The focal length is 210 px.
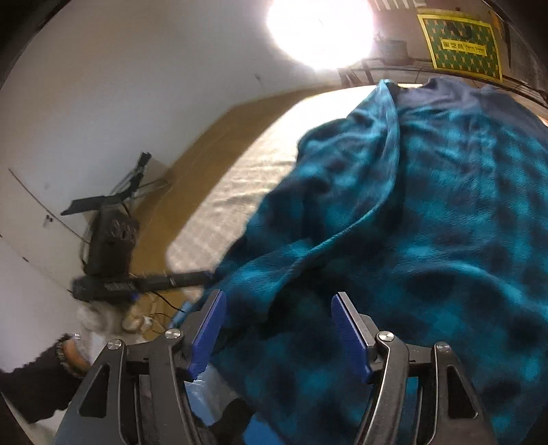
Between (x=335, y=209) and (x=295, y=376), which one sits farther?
(x=335, y=209)

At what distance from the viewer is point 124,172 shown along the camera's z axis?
72.10 inches

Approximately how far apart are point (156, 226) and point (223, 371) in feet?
5.346

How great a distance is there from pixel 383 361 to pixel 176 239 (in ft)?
1.625

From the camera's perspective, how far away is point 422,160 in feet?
0.672

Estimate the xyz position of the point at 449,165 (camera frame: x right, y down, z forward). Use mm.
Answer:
(211, -87, 179)

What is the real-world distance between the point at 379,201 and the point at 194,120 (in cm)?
258.3

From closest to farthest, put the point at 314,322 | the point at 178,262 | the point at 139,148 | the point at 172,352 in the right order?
the point at 172,352 → the point at 314,322 → the point at 178,262 → the point at 139,148

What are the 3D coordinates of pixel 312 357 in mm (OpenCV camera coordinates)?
(31, 102, 157)

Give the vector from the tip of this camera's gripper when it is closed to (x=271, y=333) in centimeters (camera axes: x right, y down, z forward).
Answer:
(-0.5, 5.6, 5.9)

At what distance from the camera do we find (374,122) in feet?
0.929

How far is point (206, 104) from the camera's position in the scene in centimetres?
208.6

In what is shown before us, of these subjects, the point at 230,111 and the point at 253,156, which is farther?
the point at 230,111

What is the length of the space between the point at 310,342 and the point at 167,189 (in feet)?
6.951

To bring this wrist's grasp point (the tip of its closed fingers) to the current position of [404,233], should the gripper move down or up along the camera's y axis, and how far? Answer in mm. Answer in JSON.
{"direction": "up", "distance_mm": 40}

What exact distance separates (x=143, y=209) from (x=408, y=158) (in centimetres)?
247.3

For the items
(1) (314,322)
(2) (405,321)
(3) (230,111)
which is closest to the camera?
(2) (405,321)

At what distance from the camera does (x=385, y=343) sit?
6.7cm

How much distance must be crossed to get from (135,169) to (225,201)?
217.8 centimetres

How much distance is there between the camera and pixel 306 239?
0.233m

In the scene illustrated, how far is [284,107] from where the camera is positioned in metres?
1.570

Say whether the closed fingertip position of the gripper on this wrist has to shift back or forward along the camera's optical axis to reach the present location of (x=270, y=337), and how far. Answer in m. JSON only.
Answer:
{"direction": "forward", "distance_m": 0.058}

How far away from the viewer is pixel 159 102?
1.735 meters

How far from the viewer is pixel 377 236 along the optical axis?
0.190 metres

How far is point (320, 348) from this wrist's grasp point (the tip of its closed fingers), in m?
0.075

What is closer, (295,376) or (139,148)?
(295,376)

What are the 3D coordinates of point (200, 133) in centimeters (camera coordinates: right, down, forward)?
(-91.3, -126.9, 225.9)
